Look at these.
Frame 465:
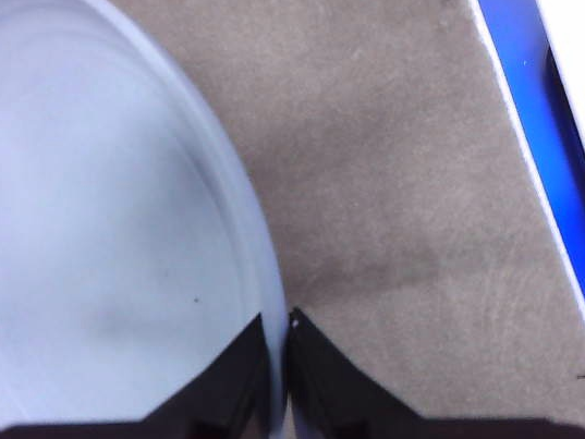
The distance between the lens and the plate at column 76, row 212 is 167 millimeters.
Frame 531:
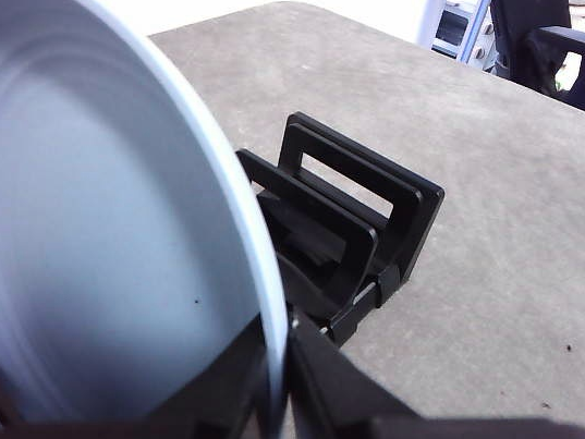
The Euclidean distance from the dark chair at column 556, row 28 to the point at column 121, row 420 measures 1221 millimeters.
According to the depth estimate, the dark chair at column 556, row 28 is 1096 millimeters from the camera.
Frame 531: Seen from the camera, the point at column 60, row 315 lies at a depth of 174 millimeters.
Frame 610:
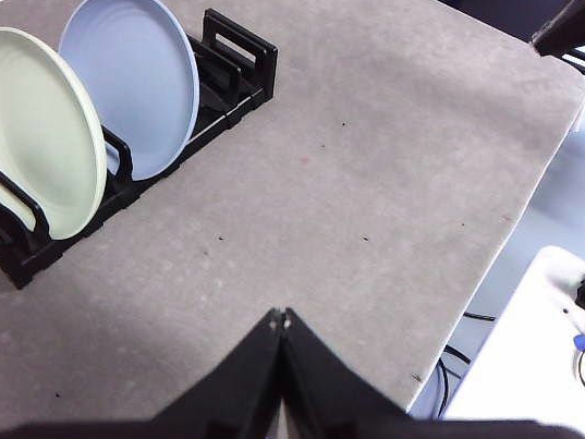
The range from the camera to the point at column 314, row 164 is 624 millimeters.
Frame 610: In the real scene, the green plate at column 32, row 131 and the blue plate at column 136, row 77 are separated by 124 millimeters, point to point.
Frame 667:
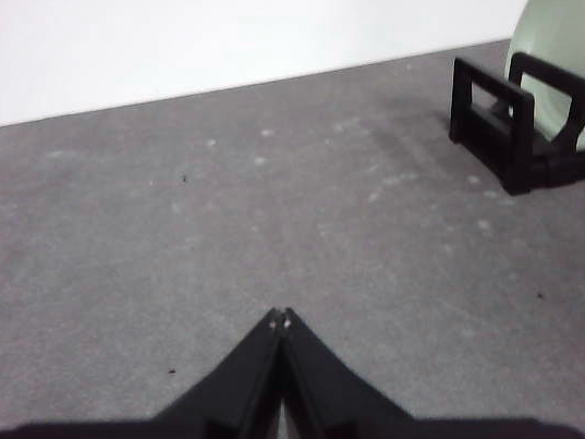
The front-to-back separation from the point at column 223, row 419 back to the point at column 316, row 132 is 464 millimeters.
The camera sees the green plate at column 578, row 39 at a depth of 430 millimeters.
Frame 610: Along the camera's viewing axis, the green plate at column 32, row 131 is 485 millimeters out.
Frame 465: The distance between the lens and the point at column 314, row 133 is 327 millimeters.
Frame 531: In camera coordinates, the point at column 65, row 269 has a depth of 167 millimeters.
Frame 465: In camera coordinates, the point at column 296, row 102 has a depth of 332 millimeters.
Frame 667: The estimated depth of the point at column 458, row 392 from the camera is 244 millimeters.
